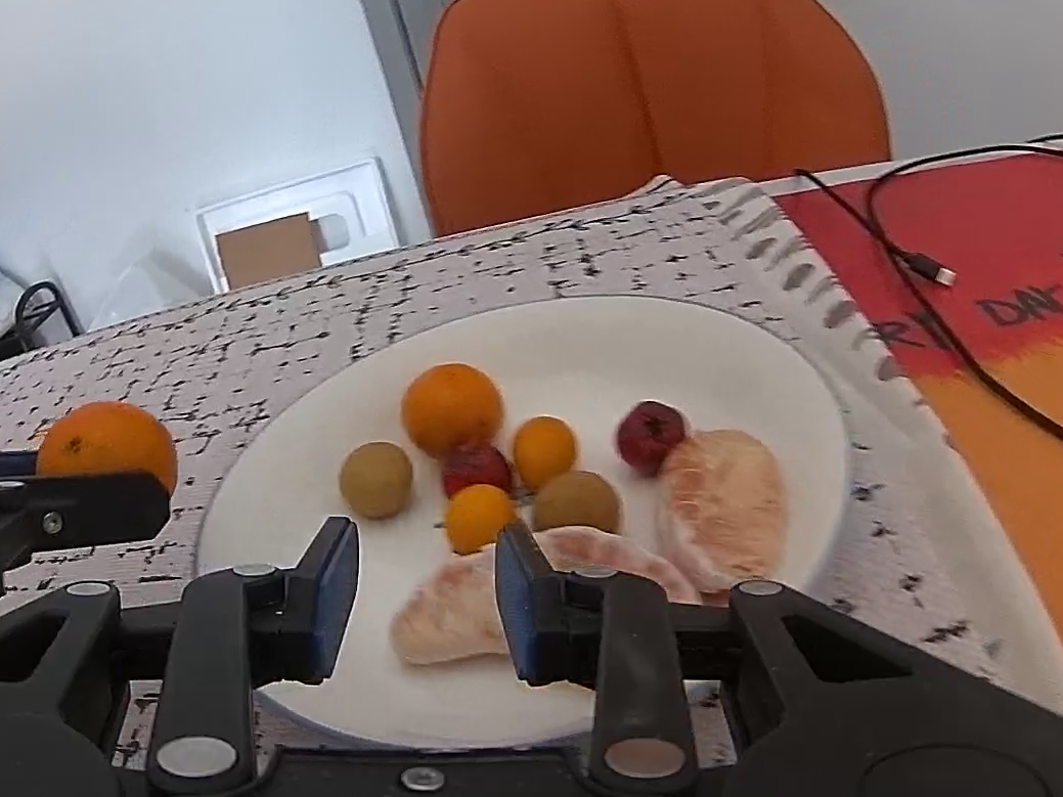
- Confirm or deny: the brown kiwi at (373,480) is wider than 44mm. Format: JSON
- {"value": false}
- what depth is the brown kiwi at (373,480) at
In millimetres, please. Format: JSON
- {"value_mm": 267}
